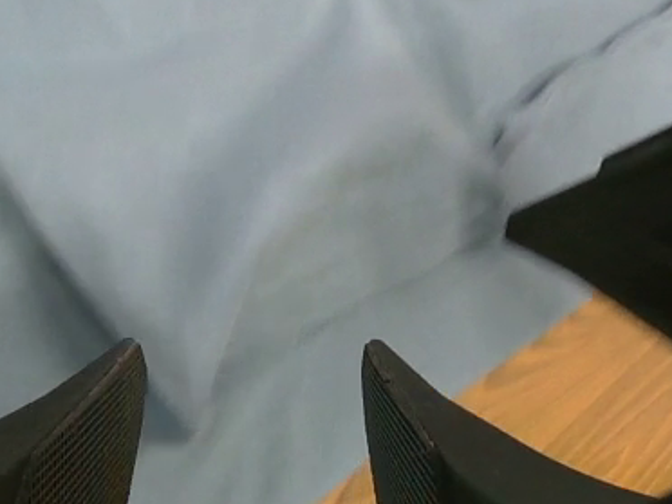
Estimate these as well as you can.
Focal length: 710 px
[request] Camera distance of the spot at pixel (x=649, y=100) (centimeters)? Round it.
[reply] roughly 42cm
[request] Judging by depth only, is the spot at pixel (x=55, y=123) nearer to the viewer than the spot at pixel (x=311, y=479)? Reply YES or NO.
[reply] YES
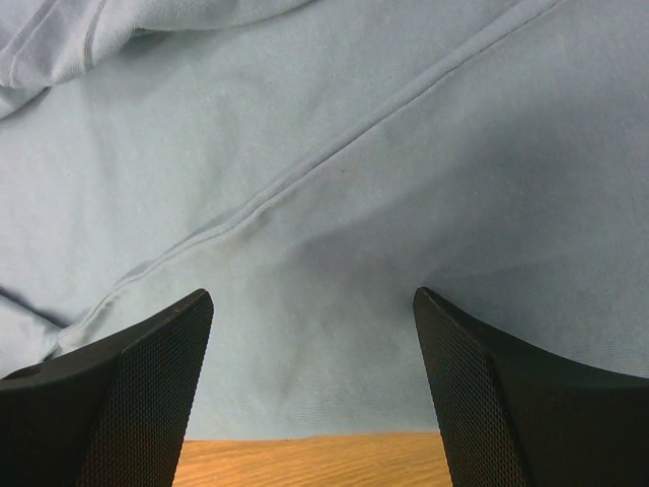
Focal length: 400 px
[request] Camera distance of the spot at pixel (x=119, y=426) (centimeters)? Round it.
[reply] roughly 9cm
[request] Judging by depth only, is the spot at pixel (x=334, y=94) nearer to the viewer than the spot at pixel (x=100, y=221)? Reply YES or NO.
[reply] YES
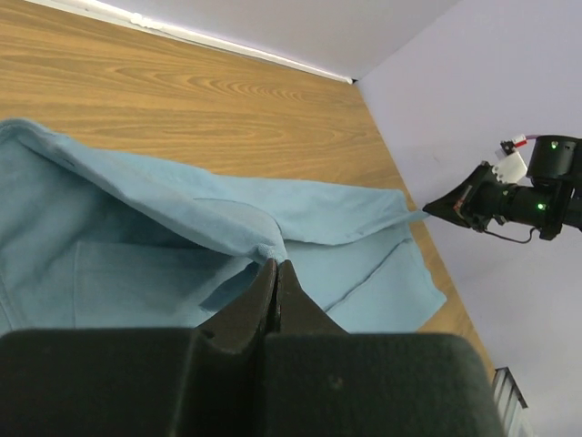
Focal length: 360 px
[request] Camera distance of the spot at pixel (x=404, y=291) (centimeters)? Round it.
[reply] roughly 61cm
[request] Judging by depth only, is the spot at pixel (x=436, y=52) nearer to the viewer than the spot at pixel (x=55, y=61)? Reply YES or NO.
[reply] NO
